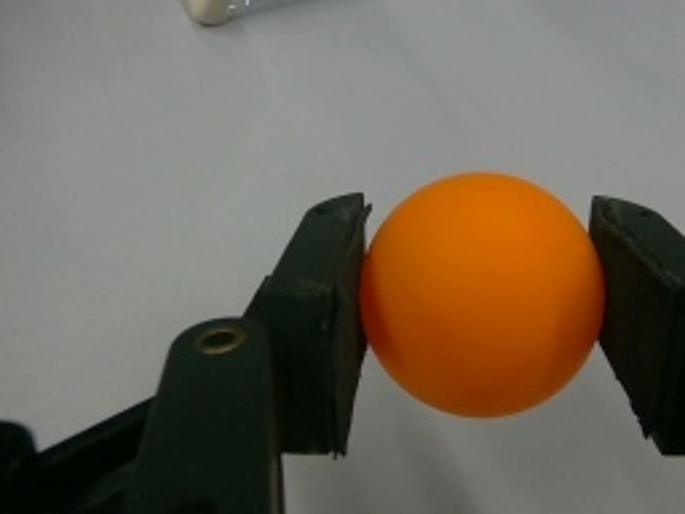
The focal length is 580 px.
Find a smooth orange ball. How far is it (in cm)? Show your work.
Location: (480, 274)
Opposite edges: (362, 295), (603, 295)
Apparent size = 603 − 362 = 241 px
True size ≈ 3.6 cm
Distance = focal length × true size ÷ apparent size = 580 × 3.6 ÷ 241 = 8.7 cm
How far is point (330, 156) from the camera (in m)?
0.190
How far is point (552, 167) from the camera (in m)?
0.199
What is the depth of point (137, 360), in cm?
14.7
